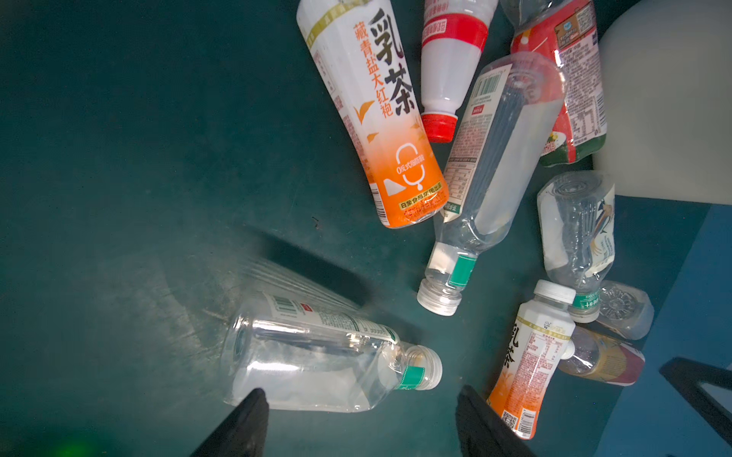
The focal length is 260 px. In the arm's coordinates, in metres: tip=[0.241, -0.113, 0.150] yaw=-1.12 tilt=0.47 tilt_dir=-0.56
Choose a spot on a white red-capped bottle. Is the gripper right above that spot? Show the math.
White red-capped bottle: pixel (456, 19)
Spot straight below the gripper: (294, 273)
Offset right in the picture ≈ 0.114 m
Offset up in the picture ≈ 0.175 m
Picture right, in the arm's axes = (cos(yaw), sin(yaw)) = (cos(-1.12), sin(-1.12)) = (0.436, -0.900)
Picture up, in the arm's axes = (-sin(yaw), cos(yaw)) = (0.900, 0.436)
Move = offset right × picture right + offset up × picture up = 0.114 × (0.436, -0.900) + 0.175 × (0.900, 0.436) = (0.207, -0.026) m
Target = tip + move = (0.241, -0.113) + (0.207, -0.026) = (0.448, -0.139) m
Length of the move = √(0.207² + (-0.026)²) = 0.209 m
Lined up (within 0.02 m)? 0.209 ≥ 0.02, so no
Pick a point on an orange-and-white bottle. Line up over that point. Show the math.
Orange-and-white bottle: pixel (349, 31)
Spot straight below the gripper: (294, 273)
Offset right in the picture ≈ 0.032 m
Offset up in the picture ≈ 0.152 m
Picture right, in the arm's axes = (cos(yaw), sin(yaw)) = (cos(-1.12), sin(-1.12)) = (0.436, -0.900)
Picture up, in the arm's axes = (-sin(yaw), cos(yaw)) = (0.900, 0.436)
Move = offset right × picture right + offset up × picture up = 0.032 × (0.436, -0.900) + 0.152 × (0.900, 0.436) = (0.151, 0.037) m
Target = tip + move = (0.241, -0.113) + (0.151, 0.037) = (0.392, -0.076) m
Length of the move = √(0.151² + 0.037²) = 0.155 m
Lined up to begin with (within 0.02 m)? 0.155 ≥ 0.02, so no
